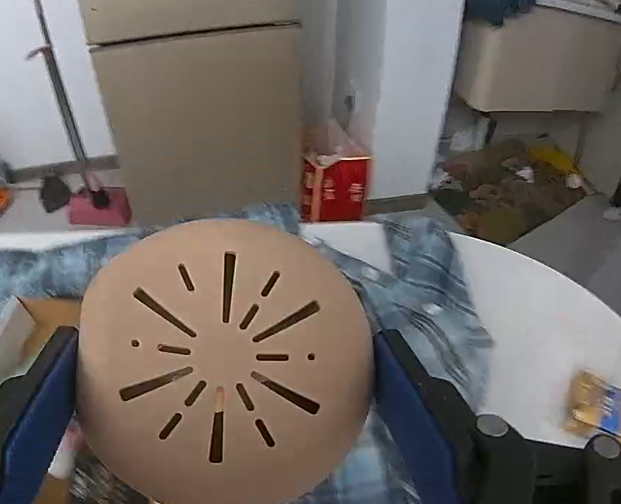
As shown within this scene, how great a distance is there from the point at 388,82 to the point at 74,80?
1.115 m

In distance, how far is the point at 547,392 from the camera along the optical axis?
346 mm

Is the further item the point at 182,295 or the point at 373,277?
the point at 373,277

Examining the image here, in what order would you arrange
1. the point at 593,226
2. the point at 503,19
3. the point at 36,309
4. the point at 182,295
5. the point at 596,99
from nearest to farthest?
the point at 182,295 < the point at 36,309 < the point at 503,19 < the point at 596,99 < the point at 593,226

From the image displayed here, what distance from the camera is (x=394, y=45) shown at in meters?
1.145

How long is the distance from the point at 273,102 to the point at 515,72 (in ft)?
2.642

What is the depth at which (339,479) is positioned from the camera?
0.292 metres

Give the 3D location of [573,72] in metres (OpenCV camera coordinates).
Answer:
(0.964, -0.588, 1.285)

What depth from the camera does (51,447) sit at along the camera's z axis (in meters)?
0.077

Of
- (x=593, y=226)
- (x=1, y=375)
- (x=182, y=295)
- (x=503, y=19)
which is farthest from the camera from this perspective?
(x=593, y=226)

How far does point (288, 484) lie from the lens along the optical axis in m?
0.098

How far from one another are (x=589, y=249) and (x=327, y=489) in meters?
1.644

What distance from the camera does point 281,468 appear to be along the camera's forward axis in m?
0.097

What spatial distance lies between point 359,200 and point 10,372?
1284 millimetres

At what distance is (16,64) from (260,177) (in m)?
1.026

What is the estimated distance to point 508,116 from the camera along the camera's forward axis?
1889mm

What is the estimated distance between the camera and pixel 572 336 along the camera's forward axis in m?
0.387

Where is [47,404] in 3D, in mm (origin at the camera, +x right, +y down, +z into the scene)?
(-53, 33, 77)

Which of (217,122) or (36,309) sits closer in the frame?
(36,309)

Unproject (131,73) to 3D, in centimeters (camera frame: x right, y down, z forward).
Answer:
(-42.7, -43.8, 96.2)

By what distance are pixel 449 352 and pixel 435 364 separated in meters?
0.018

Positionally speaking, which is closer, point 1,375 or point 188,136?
point 1,375

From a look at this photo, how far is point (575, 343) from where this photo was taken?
38.1cm
